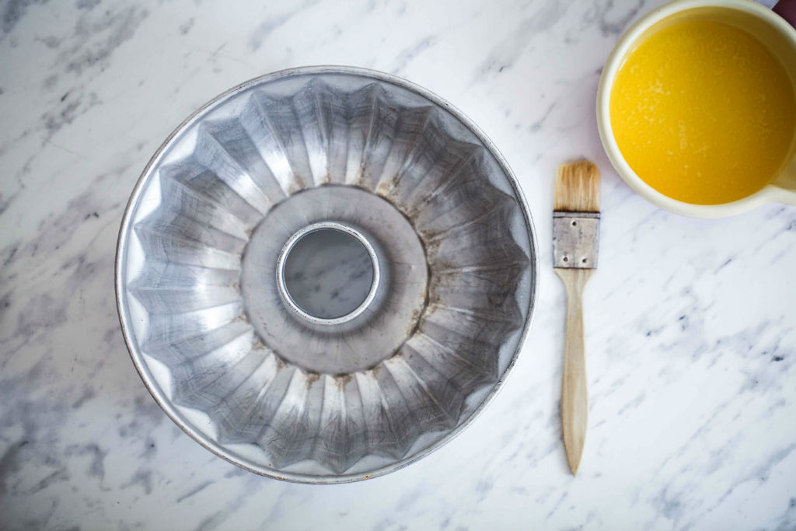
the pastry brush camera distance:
43.8 cm
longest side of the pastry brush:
19.1 cm
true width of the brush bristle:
2.7 cm
